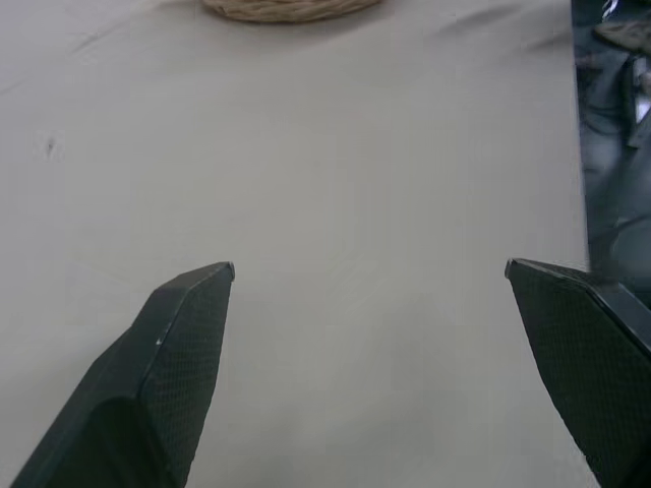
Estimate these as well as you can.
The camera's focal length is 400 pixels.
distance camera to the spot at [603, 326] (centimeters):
7
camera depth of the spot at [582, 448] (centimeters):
7
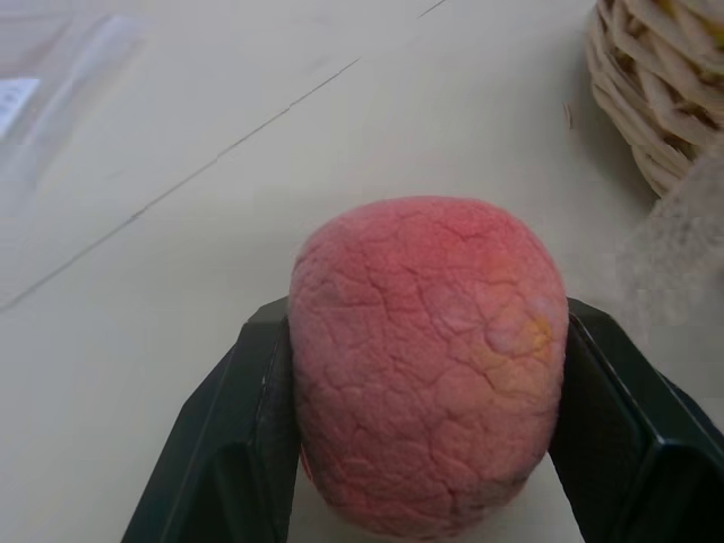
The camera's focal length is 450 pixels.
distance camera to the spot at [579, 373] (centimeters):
7
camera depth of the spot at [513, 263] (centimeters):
7
